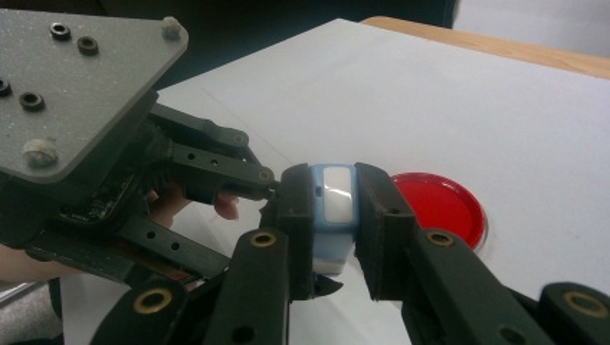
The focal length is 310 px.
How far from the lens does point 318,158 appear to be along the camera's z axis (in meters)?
0.287

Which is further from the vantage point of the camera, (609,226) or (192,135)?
(609,226)

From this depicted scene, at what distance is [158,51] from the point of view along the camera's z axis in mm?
89

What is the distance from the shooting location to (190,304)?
0.059m

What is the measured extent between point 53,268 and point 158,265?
0.178 feet

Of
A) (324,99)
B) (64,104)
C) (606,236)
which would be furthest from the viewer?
(324,99)

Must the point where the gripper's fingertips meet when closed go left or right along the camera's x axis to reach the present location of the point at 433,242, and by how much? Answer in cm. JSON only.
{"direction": "right", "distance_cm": 2.0}

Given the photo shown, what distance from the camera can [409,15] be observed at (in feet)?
4.018

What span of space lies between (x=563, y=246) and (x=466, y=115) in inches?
5.88

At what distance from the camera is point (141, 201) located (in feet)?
0.414

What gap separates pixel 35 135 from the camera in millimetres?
69

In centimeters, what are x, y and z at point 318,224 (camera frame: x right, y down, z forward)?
(0.4, 1.5, 8.8)

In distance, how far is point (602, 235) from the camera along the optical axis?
0.628 feet

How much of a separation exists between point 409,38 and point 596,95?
0.240 meters

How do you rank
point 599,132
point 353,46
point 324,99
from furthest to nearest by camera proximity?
1. point 353,46
2. point 324,99
3. point 599,132

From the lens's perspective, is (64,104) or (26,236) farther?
(26,236)

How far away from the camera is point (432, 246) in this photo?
67mm

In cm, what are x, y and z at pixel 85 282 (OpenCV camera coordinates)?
(-15.8, 8.0, 22.4)

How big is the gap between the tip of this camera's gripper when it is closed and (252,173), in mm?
46

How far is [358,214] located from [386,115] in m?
0.252

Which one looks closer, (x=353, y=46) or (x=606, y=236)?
(x=606, y=236)

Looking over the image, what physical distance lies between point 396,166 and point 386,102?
104 millimetres

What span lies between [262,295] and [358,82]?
1.182 feet

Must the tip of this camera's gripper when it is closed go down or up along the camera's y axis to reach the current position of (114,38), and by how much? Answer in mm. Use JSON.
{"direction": "up", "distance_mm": 43}

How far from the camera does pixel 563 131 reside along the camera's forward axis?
0.265 m

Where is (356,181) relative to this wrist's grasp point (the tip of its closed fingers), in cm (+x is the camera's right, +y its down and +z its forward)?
(0.7, -0.4, -1.9)

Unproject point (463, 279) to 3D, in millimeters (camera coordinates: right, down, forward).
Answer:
(29, 20, 57)
